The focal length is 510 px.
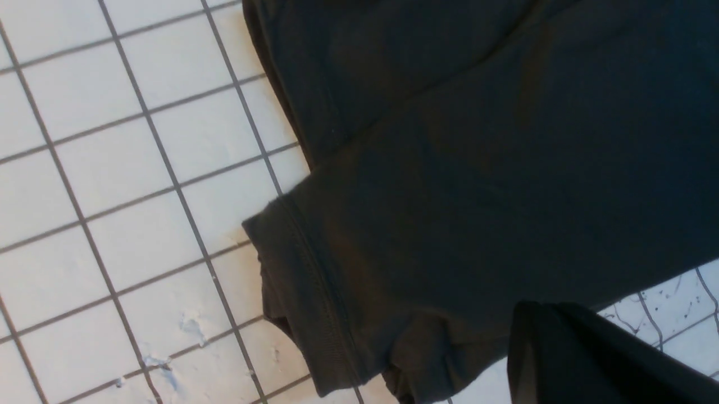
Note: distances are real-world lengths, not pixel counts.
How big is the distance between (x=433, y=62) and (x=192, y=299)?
17.7 centimetres

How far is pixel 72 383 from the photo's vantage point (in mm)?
246

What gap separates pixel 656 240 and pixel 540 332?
0.680ft

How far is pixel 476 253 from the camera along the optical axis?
24.2 centimetres

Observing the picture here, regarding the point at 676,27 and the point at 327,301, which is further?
the point at 676,27

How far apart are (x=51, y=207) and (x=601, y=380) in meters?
0.247

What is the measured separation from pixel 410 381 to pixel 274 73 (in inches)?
6.56

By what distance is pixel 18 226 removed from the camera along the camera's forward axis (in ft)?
0.788

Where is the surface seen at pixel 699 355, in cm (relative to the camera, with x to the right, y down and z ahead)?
(22.1, 9.6, 33.3)

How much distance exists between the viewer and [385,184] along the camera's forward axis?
24.5cm

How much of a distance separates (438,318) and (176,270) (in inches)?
5.22

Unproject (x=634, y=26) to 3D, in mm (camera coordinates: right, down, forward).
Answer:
(148, -99, 276)

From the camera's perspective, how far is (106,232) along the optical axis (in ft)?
0.818

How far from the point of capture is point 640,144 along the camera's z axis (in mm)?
275

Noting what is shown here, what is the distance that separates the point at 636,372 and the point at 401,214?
0.514 feet

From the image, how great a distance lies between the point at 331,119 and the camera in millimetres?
261

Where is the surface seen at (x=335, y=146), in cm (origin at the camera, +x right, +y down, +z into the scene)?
(-1.3, -3.2, 26.1)

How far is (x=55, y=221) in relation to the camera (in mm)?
244

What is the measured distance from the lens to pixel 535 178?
0.259 m

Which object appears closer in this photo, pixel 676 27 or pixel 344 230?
pixel 344 230
